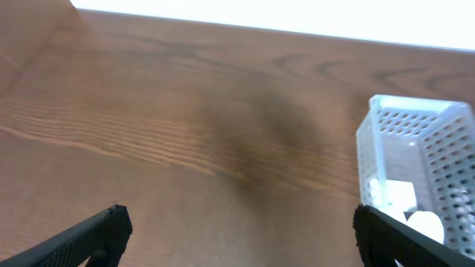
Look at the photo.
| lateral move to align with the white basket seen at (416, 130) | right by 28.8 centimetres |
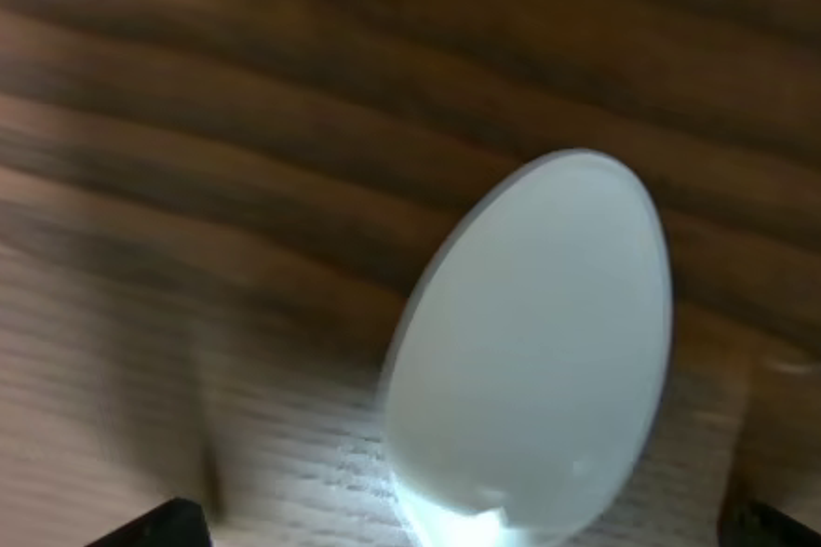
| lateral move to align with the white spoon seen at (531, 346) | right by 1.1 centimetres |
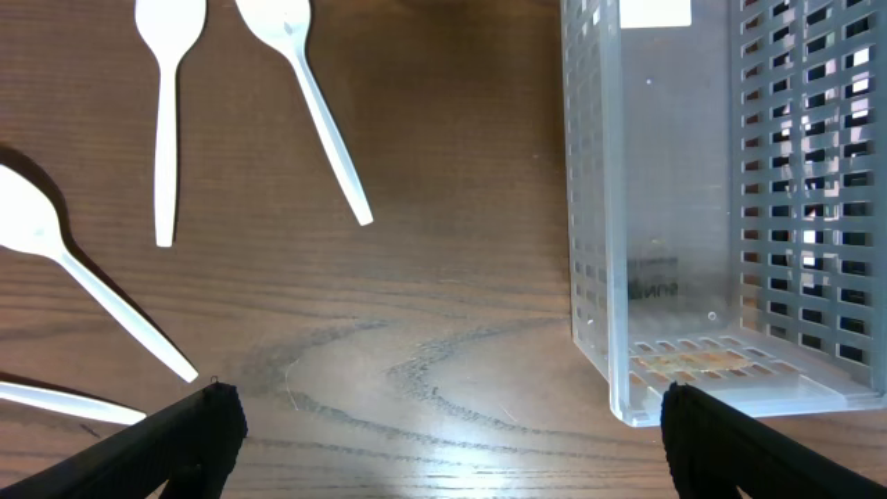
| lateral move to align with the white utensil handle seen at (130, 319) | left by 18.6 centimetres |
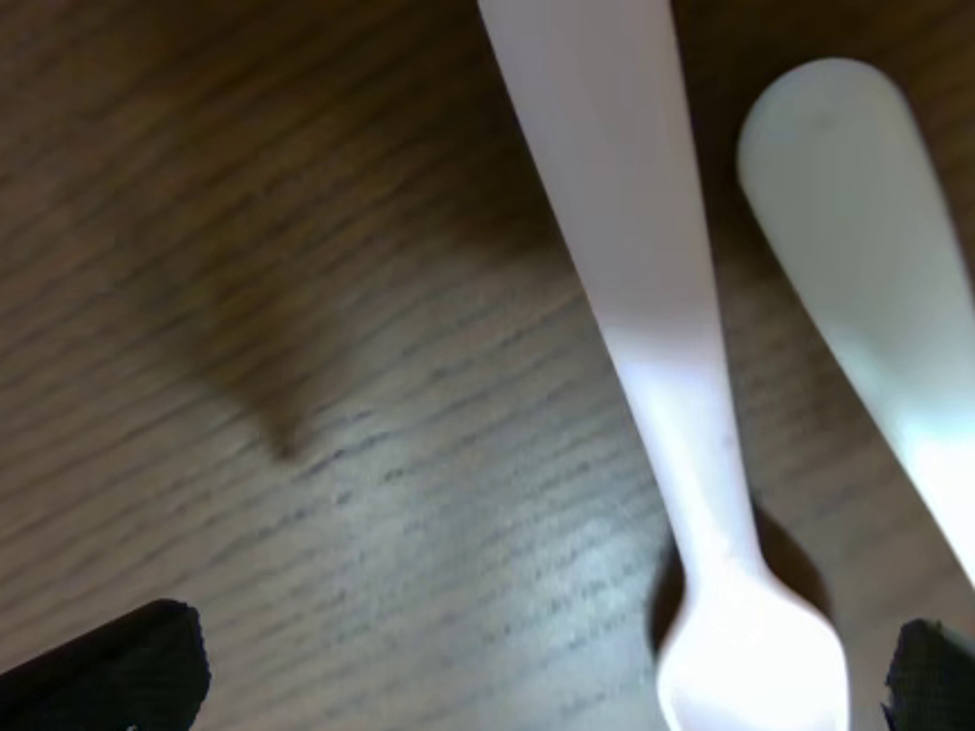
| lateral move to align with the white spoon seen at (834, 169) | right by 4.0 centimetres |
